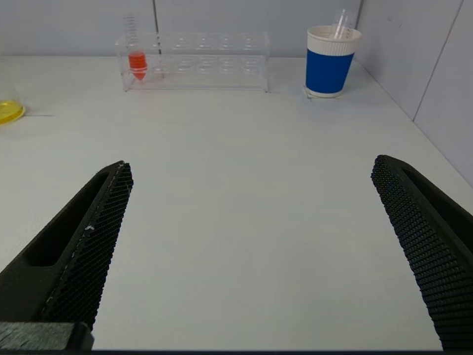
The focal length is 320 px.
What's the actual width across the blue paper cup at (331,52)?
It's about 2.5 inches across.
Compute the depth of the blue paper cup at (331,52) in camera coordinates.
Around 17.8 inches.
